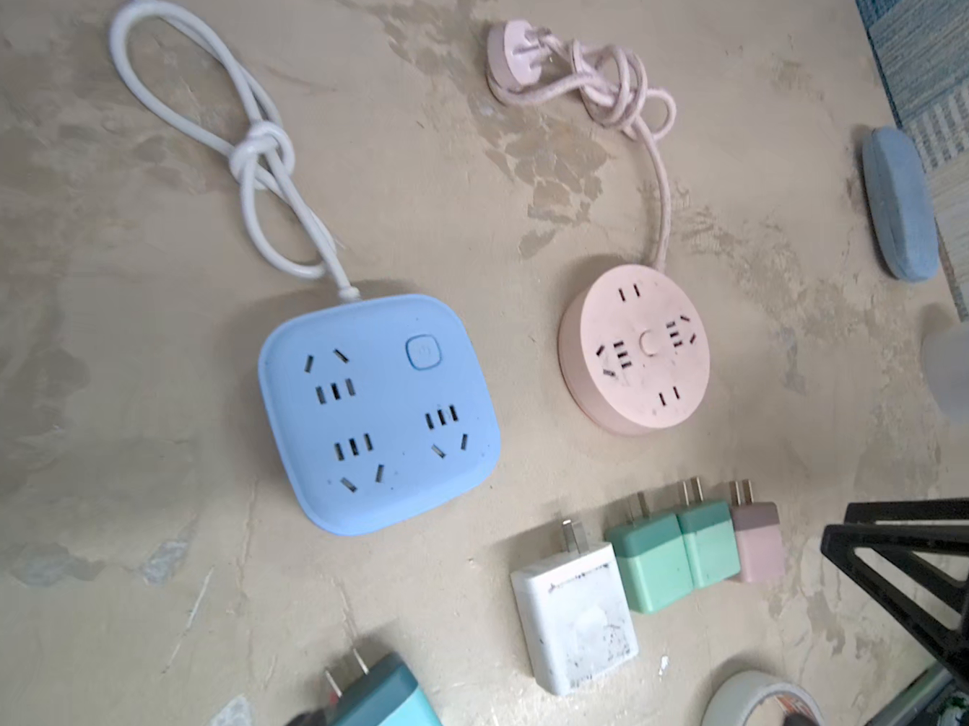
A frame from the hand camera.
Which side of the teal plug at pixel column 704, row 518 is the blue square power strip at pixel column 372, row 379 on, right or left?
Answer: left
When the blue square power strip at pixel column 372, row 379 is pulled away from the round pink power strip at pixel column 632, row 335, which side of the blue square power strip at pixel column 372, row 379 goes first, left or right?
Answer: left
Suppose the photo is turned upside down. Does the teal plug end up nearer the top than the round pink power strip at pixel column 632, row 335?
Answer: yes
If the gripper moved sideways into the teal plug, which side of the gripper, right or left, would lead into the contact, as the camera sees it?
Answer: right
